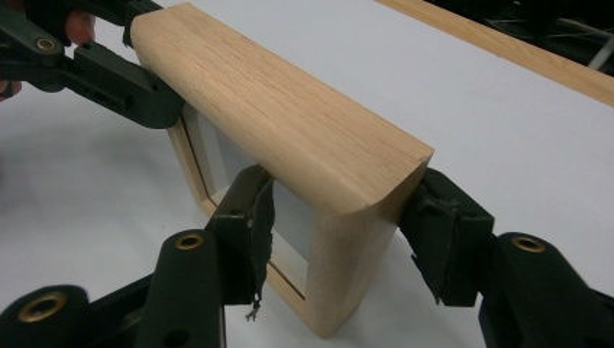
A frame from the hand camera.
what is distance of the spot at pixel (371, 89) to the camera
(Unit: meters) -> Approximately 0.295 m.
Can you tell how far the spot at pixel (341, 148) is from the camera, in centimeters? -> I'd say 7.5 cm.
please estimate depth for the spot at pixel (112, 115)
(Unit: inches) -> Roughly 10.6 in from the viewpoint.
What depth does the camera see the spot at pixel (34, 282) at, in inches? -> I'd estimate 7.0 in.
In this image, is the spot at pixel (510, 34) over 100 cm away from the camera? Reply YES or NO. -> YES
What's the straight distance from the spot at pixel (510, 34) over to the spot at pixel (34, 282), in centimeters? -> Roughly 196.7 cm.
